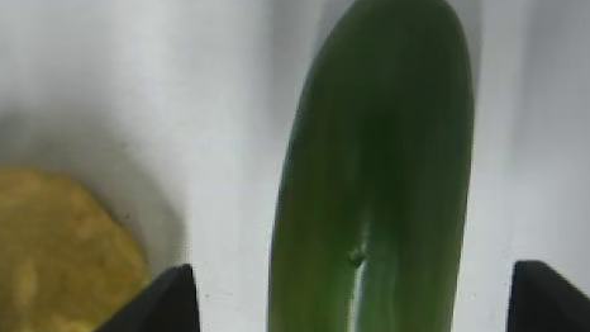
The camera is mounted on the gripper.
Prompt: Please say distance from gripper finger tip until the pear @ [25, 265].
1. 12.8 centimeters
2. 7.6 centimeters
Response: 2

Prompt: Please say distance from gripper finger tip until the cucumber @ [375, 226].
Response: 2.0 centimeters

